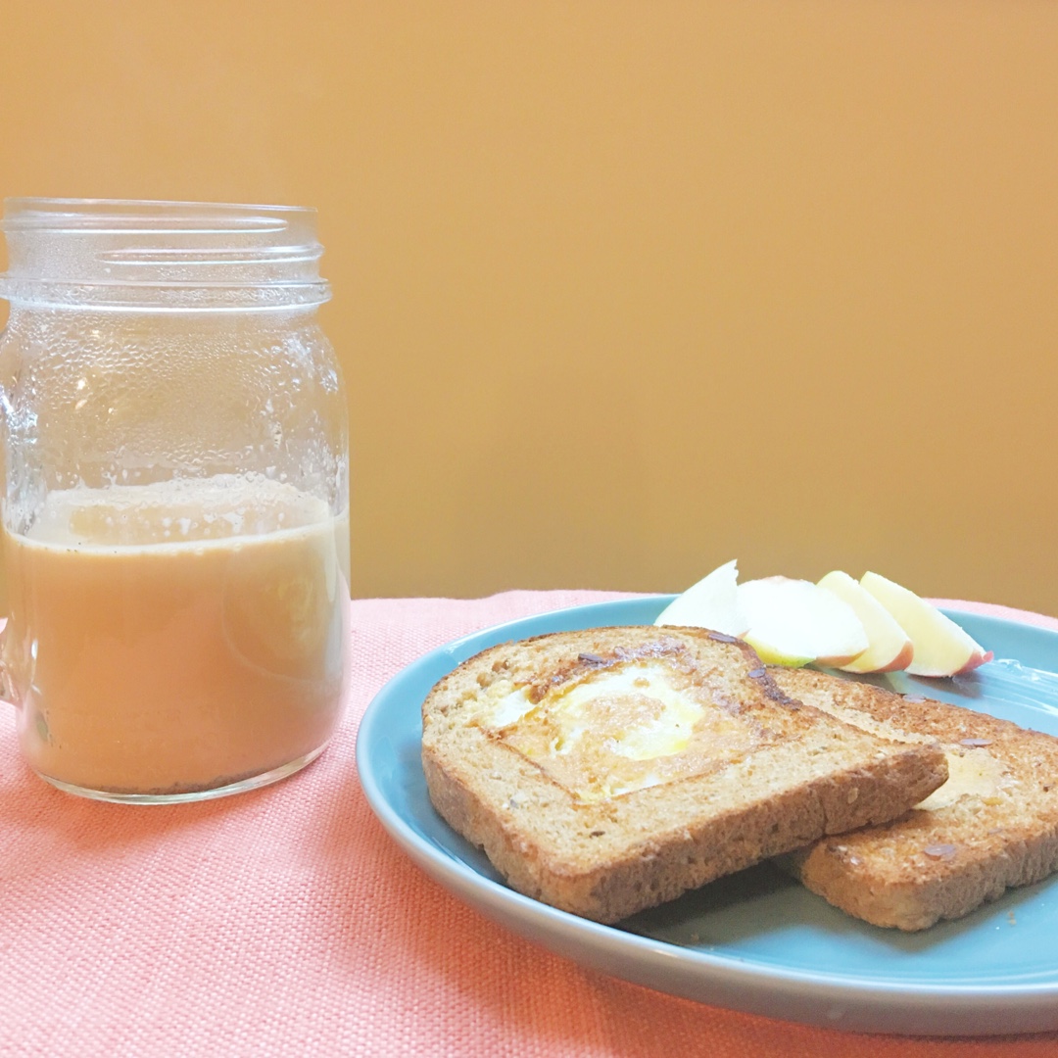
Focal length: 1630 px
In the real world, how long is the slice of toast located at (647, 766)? I'd say 11.9 cm.
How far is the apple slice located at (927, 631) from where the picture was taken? Roughly 48.5 cm from the viewpoint.
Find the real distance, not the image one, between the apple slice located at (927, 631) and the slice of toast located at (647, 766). They're about 14.6 cm apart.
